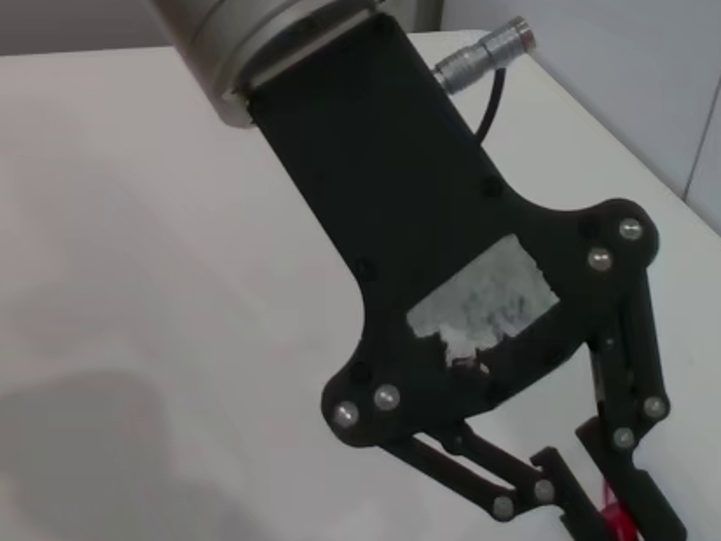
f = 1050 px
Input: Which one is more distant from the lens: the spot at [77, 435] or the spot at [2, 126]?
Output: spot at [2, 126]
Input: Figure out whether the spot at [299, 513] or the spot at [583, 60] is nearer the camera.
Output: spot at [299, 513]
Input: Distance between the spot at [299, 513] and the spot at [463, 294] please
Report lengths in cm. Digits only.
Output: 20.9
Input: please estimate depth for the spot at [135, 184]
Report lengths in cm. Digits only.
Output: 62.7
Input: What's the camera depth reading for the spot at [463, 294]? Report lengths in cm. Digits only.
Output: 26.0
Input: Let me know whether the spot at [248, 508] is farther from the camera than 20 cm.
Output: yes
Input: How far is the spot at [135, 184] to the spot at [583, 60]? Report lengths in cm. Digits only.
Output: 33.2
Input: Say how far the spot at [2, 126] is from the spot at [248, 508]. Report lengths in cm. Digits only.
Output: 33.7
